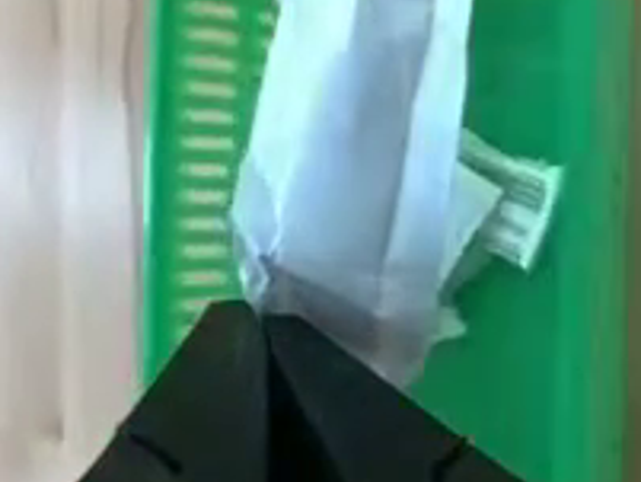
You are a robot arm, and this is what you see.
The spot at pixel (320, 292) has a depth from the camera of 10.6 cm.
